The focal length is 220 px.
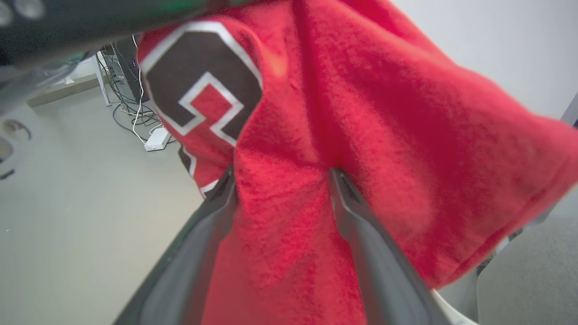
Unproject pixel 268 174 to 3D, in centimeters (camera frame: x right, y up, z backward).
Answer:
(-0.9, -0.6, -9.9)

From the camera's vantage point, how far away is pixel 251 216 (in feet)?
0.32

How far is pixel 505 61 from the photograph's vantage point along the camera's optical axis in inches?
16.70

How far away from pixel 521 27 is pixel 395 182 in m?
0.56

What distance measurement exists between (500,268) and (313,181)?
46.7 centimetres

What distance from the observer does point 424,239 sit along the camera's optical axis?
10.3cm

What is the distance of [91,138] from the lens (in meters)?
1.26

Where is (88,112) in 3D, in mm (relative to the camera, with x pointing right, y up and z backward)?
(-1477, 362, -1588)

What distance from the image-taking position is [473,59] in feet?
1.47

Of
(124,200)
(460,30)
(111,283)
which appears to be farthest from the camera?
(124,200)

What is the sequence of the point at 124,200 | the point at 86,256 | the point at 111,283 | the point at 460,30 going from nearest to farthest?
the point at 460,30 → the point at 111,283 → the point at 86,256 → the point at 124,200

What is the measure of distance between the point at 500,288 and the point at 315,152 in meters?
0.46

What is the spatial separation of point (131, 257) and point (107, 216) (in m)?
0.24

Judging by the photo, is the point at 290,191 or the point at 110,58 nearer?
the point at 290,191

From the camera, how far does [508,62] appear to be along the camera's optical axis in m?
0.42

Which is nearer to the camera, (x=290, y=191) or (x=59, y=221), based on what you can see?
(x=290, y=191)

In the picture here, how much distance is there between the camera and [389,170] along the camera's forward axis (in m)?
0.10

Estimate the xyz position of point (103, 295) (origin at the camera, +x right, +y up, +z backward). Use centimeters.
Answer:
(-48.2, -35.5, -55.0)

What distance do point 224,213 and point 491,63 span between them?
616 millimetres

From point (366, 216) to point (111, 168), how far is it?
125.7cm

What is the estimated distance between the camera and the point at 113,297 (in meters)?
0.55

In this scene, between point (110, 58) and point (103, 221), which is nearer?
point (103, 221)

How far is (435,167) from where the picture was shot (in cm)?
9.4
